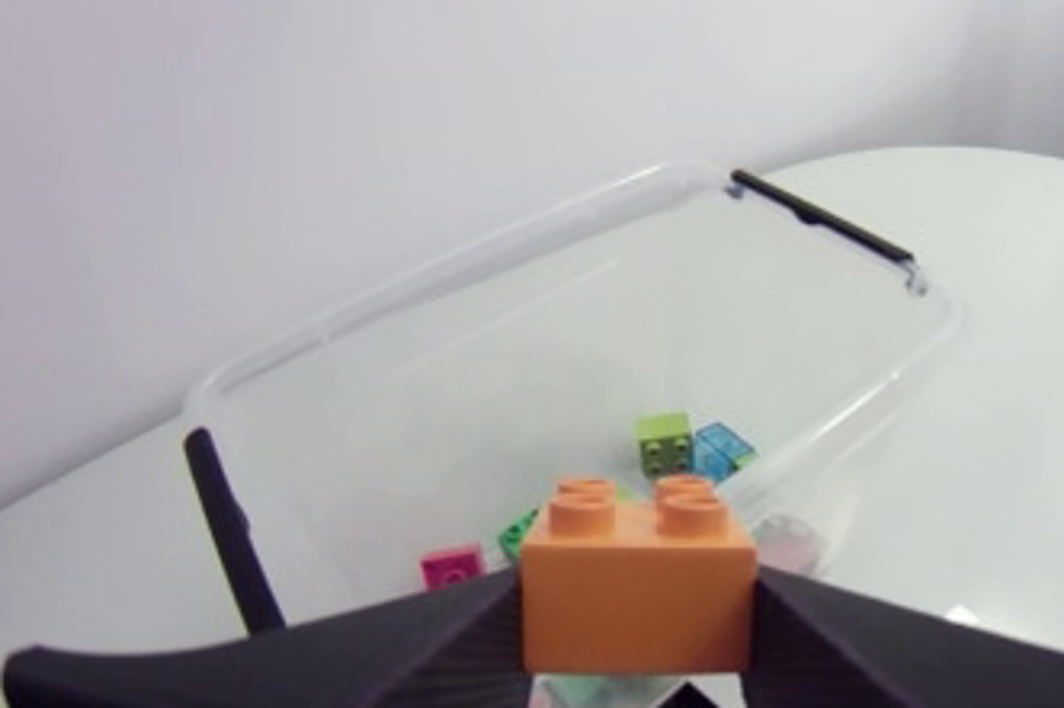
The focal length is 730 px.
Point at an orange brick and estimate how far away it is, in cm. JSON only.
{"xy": [642, 568], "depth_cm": 9.4}
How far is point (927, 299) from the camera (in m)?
0.284
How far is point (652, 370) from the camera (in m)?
0.428
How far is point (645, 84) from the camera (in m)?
0.615
